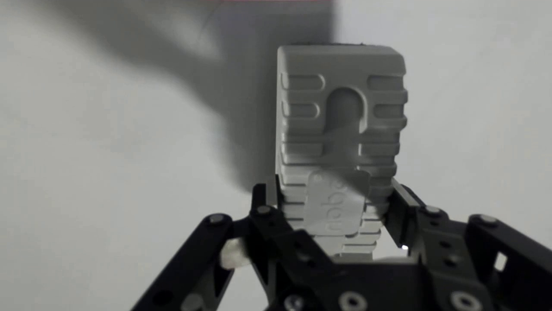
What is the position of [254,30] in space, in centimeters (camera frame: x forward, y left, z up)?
(18.5, 1.4, 7.4)

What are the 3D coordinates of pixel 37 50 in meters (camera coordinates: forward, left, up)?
(0.174, 0.132, 0.058)

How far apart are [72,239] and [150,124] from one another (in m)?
0.119

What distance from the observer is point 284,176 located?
0.145 meters

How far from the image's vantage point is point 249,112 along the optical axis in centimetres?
21.1

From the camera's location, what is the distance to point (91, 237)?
24.6 cm

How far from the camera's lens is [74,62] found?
18.0cm

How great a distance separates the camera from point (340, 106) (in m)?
0.137

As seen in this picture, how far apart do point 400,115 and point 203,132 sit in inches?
5.09

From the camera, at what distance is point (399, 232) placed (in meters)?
0.146

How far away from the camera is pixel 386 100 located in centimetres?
13.5

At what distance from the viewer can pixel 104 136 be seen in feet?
0.675

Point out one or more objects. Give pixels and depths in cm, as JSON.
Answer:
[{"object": "grey ribbed whiteboard eraser", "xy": [341, 156], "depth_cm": 14.3}]

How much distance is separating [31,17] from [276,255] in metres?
0.179

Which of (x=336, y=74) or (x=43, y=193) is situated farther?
(x=43, y=193)

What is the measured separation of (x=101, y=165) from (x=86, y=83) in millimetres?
58

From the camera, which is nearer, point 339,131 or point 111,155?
point 339,131

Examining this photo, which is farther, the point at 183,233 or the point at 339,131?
the point at 183,233
